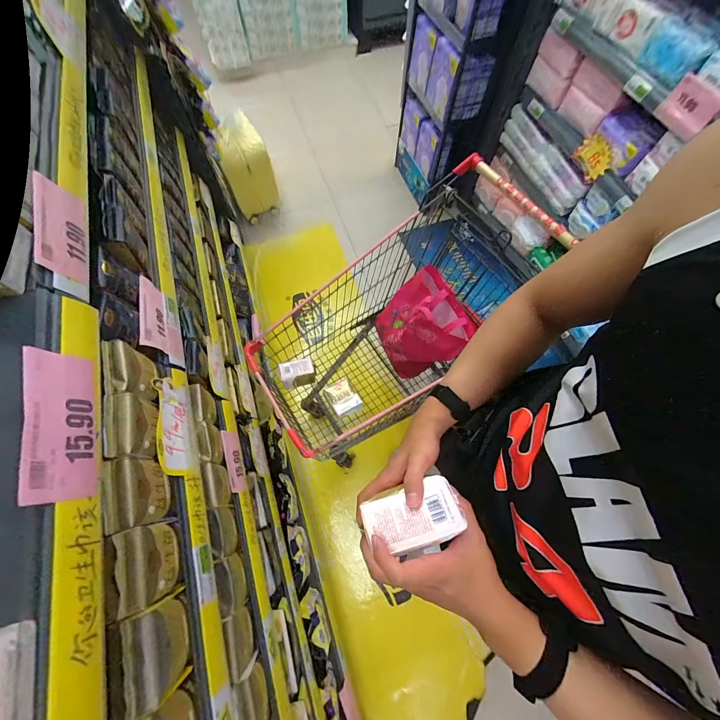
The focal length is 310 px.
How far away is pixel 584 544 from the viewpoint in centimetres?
26.7

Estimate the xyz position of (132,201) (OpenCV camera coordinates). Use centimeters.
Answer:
(-47.5, -33.1, 64.8)

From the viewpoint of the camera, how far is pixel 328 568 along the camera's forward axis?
119.7cm

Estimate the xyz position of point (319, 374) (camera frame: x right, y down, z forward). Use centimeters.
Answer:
(-13.9, 4.9, 107.3)

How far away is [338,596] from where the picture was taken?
1.17 metres

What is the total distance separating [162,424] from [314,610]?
78.7 centimetres

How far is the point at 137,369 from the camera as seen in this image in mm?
490

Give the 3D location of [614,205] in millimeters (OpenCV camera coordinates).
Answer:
(896, -543, 1089)

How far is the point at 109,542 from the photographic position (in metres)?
0.37

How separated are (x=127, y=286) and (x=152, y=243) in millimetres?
176

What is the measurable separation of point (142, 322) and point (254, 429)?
0.55 meters

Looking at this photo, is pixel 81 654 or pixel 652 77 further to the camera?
pixel 652 77

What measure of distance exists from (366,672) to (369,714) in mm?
104

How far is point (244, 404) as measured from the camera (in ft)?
3.31

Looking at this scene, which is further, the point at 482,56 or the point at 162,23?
the point at 482,56

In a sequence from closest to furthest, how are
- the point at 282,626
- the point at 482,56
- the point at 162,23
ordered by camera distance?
the point at 282,626
the point at 162,23
the point at 482,56

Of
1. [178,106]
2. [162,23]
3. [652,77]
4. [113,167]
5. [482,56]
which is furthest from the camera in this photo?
[482,56]

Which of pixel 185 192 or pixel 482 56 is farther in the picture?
pixel 482 56

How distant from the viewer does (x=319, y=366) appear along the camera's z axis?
1077mm

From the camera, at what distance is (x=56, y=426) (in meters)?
0.30

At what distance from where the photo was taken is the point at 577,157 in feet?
3.78

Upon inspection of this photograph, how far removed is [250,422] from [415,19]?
1.94 metres

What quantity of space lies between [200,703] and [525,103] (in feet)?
6.34
